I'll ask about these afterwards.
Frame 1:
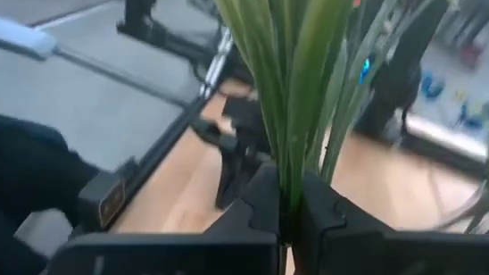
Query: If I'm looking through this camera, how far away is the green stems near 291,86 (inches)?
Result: 3.4 in.
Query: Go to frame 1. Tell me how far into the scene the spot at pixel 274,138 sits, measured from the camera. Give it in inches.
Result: 3.6 in.
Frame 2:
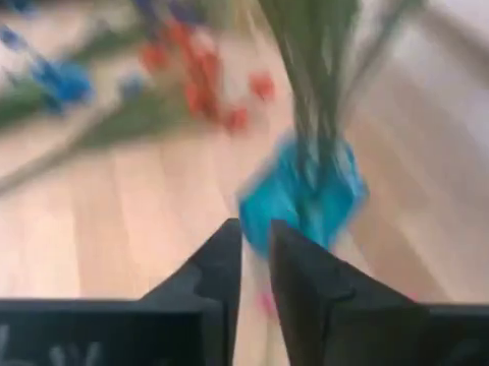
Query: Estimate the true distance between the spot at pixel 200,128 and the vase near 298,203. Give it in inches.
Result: 8.0 in.
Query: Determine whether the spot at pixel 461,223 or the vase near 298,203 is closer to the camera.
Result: The vase near 298,203.
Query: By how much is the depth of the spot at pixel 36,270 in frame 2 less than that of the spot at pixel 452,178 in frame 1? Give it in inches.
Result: 13.7 in.
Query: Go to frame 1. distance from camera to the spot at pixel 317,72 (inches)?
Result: 3.3 in.
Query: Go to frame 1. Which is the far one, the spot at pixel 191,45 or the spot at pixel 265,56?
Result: The spot at pixel 191,45.
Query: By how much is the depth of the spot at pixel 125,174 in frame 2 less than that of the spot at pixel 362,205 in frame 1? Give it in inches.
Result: 5.7 in.
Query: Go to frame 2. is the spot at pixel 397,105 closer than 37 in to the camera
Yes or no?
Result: Yes.
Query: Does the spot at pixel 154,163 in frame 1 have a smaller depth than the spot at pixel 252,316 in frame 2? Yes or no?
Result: No.
